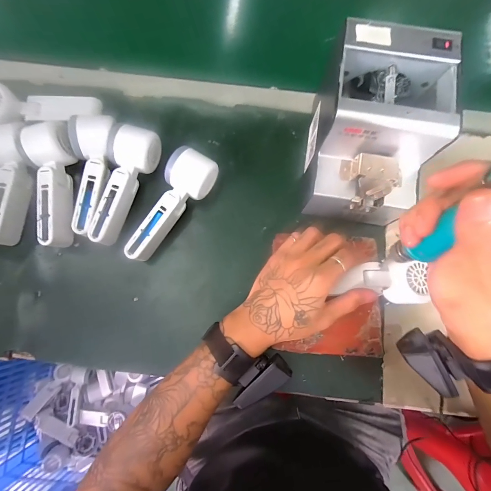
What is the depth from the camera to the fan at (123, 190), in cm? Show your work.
Opposite edges: (142, 128), (109, 245)
True size across the line of sight ≈ 16.6 cm
Size in pixels = √((142 - 109)² + (245 - 128)²) = 122 px
Focal length ≈ 280 px
Distance from the camera = focal length × true size / size in pixels = 280 × 16.6 / 122 = 38.1 cm
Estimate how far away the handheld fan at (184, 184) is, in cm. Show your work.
Opposite edges: (198, 151), (142, 261)
True size across the line of sight ≈ 16.5 cm
Size in pixels = √((198 - 142)² + (261 - 151)²) = 123 px
Distance from the camera = focal length × true size / size in pixels = 280 × 16.5 / 123 = 37.6 cm
